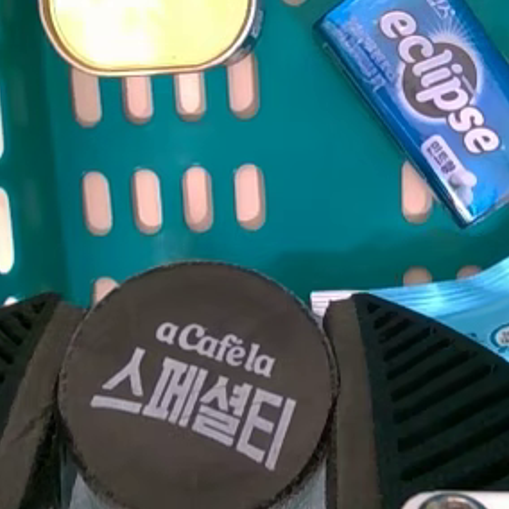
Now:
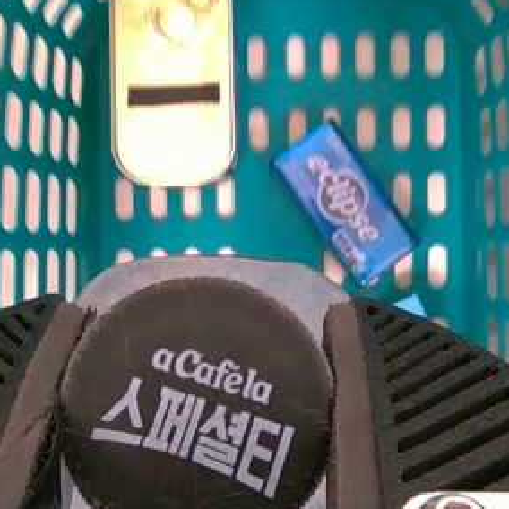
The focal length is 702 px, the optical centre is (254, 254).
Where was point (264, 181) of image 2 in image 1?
[307, 56]
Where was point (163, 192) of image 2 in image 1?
[146, 81]
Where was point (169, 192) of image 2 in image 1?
[154, 81]
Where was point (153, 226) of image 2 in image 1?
[134, 135]
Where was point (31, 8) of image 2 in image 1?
out of view
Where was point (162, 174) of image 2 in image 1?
[130, 56]
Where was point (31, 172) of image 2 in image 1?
out of view
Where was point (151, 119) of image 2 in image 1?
out of view
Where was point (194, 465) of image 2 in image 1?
moved
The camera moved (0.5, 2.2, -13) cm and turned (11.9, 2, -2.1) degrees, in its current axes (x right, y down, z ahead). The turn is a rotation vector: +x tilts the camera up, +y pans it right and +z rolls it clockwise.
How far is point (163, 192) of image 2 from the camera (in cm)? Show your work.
In image 1: (146, 81)
Lens distortion: small
Corrected for the turn = (146, 81) rotated by (-11.9, -2, 2.1) degrees = (128, 225)
Disparity in x = 128 - 163 = -35 px
Pixels from centre = 128 - 254 = -126 px
Depth = (focal length * move right - pixels from centre * move ahead) / disparity = (702 * 0.5 - (-126) * (-13)) / (-35) = (351 - 1638) / (-35) = -1287 / (-35) = 36.8 cm
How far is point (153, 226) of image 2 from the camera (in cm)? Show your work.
In image 1: (134, 135)
Lens distortion: small
Corrected for the turn = (134, 135) rotated by (-11.9, -2, 2.1) degrees = (112, 277)
Disparity in y = 277 - 226 = 51 px
Pixels from centre = 277 - 254 = 23 px
Depth = (focal length * move down - pixels from centre * move ahead) / disparity = (702 * 2.2 - 23 * (-13)) / 51 = (1544.4 - (-299)) / 51 = 1843.4 / 51 = 36.1 cm
